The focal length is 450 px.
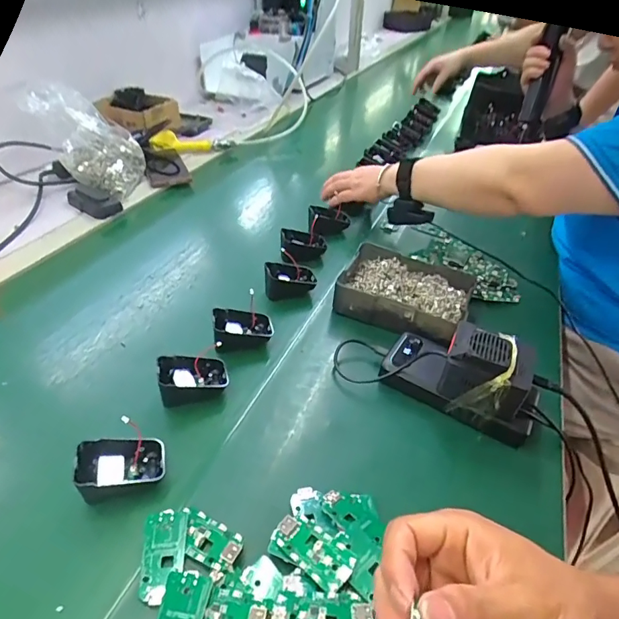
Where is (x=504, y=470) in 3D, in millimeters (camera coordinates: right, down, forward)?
(185, 153, 431)

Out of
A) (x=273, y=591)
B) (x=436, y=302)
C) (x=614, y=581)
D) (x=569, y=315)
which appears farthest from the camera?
(x=569, y=315)

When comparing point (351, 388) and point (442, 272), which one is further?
point (442, 272)

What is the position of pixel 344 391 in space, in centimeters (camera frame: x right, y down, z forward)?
(3.7, 8.6, 48.1)

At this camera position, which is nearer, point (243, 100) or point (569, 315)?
point (569, 315)

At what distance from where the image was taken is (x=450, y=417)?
46.2cm

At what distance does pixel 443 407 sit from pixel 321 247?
1.085 ft

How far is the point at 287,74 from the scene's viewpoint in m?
1.284

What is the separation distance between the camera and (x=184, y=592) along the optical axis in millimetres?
312

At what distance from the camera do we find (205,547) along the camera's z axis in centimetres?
34.4

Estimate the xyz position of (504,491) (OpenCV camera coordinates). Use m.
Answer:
(0.182, 0.170, 0.425)

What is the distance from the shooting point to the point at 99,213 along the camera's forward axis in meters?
0.757

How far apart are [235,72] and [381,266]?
2.992ft

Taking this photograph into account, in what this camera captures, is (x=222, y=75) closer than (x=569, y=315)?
No

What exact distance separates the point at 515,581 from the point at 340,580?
13.6 centimetres

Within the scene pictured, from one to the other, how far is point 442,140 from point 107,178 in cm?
100.0

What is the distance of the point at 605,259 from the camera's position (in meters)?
0.643

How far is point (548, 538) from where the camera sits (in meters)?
0.407

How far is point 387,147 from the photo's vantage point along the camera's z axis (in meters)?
1.032

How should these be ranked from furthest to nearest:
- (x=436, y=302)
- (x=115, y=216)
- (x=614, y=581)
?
(x=115, y=216) → (x=436, y=302) → (x=614, y=581)

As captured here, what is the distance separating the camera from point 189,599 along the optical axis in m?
0.309

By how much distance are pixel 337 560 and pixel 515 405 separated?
0.224 meters

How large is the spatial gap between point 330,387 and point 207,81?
1188mm
